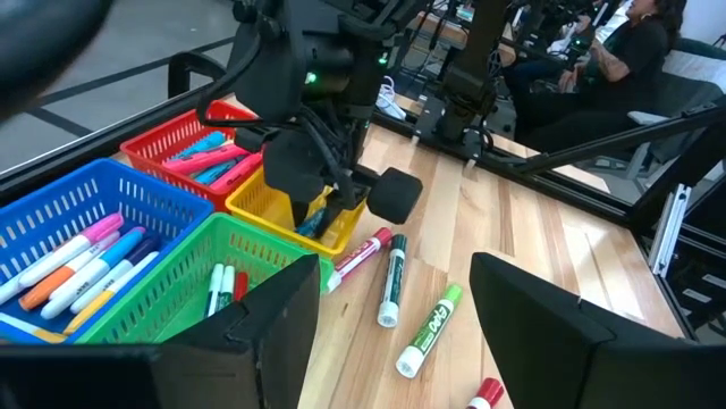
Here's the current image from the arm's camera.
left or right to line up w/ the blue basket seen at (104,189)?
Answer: left
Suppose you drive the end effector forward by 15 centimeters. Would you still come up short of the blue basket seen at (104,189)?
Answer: yes
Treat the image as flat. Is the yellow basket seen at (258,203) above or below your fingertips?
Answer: above
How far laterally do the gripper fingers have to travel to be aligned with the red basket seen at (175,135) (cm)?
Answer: 22.4 centimeters left
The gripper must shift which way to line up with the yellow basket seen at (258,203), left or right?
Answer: left
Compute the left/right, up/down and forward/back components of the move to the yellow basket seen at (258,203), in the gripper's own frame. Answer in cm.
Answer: 12.5 centimeters left, 7.3 centimeters down, 27.1 centimeters forward
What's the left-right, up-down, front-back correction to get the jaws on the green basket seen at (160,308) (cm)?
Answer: 16.5 centimeters left, 10.9 centimeters down, 13.5 centimeters forward
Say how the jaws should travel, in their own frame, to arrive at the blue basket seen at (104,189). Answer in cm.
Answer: 24.7 centimeters left, 4.1 centimeters down, 21.8 centimeters forward
